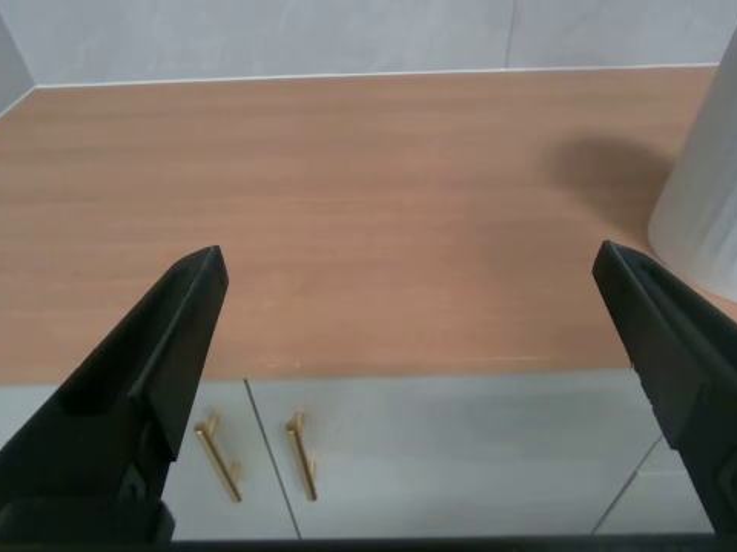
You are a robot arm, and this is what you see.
Give the depth of the surface at 238,399 relative to the camera. The depth is 416 millimetres.
Give the depth of the surface at 375,517 relative to the camera. The depth is 621 millimetres.
Give the depth of the surface at 369,275 relative to the camera. The depth is 453 millimetres.
Give the depth of the surface at 407,123 relative to the camera. The depth is 707 millimetres.
Give the depth of the surface at 519,259 relative to the camera. The depth is 469 millimetres.
